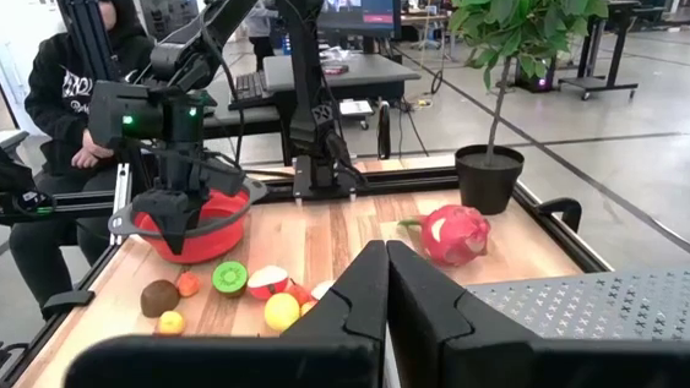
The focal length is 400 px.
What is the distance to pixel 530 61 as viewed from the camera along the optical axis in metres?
0.576

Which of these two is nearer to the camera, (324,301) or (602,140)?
(324,301)

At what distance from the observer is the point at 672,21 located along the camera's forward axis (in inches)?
221.23

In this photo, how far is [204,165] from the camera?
53.1 centimetres

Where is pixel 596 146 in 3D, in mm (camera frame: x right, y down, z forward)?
(1978, -377, 3098)

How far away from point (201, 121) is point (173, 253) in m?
0.192

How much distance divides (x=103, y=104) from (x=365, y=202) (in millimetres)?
472

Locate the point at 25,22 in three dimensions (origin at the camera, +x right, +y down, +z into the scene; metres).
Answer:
(-2.368, -1.271, 2.943)

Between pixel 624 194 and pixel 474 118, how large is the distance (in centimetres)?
166.9

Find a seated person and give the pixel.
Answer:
(66, 102)

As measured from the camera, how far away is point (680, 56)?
5266 mm

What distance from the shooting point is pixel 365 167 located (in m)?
0.922

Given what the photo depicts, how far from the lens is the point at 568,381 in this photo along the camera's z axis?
0.117 feet

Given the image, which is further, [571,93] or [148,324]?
[571,93]

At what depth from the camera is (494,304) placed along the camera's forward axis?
32.8 centimetres

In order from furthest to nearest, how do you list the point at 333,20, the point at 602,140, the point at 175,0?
1. the point at 175,0
2. the point at 602,140
3. the point at 333,20

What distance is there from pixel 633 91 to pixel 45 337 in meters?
5.428

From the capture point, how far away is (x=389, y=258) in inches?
3.58
